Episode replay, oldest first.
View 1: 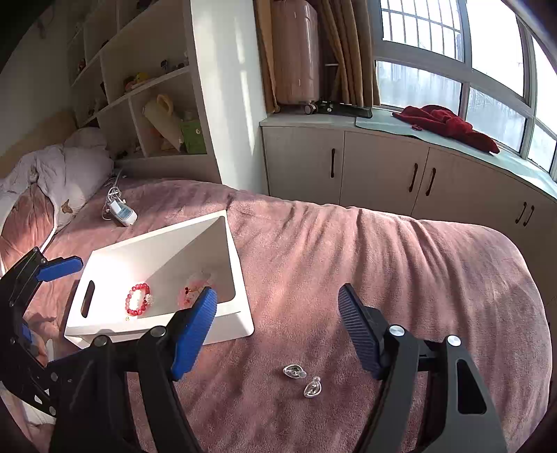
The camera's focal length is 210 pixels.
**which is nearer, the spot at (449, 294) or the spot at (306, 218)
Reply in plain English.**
The spot at (449, 294) is closest.

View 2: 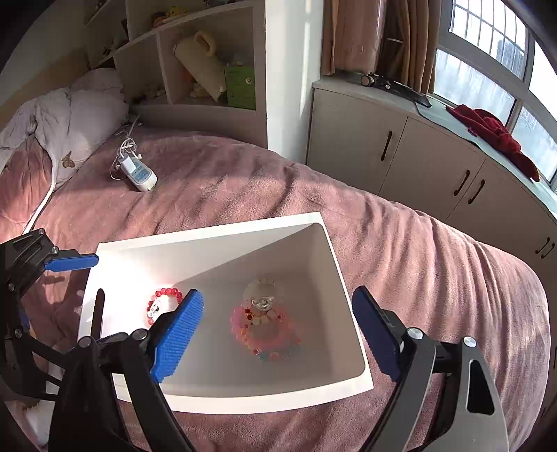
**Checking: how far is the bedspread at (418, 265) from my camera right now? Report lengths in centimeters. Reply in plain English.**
Roughly 28.2 cm from the viewpoint.

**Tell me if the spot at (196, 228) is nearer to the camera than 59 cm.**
Yes

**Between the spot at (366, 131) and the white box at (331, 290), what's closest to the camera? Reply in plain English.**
The white box at (331, 290) is the nearer one.

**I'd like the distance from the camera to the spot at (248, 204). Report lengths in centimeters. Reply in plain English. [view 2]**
The depth is 36.2 cm.

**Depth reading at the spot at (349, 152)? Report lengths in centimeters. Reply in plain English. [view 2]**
That's 78.9 cm.

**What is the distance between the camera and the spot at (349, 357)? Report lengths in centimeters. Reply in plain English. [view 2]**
About 15.8 cm from the camera.

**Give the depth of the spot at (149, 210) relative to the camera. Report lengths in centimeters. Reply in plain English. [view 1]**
It's roughly 53.2 cm from the lens.

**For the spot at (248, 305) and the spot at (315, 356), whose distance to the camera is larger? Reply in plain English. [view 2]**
The spot at (248, 305), it's more distant.

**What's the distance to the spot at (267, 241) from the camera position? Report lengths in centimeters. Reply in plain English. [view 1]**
That's 40.0 cm.

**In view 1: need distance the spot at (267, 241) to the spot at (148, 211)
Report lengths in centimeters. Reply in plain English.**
Best guess: 38.2 cm.

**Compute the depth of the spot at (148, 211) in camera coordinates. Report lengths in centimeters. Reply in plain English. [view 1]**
It's roughly 53.3 cm from the lens.

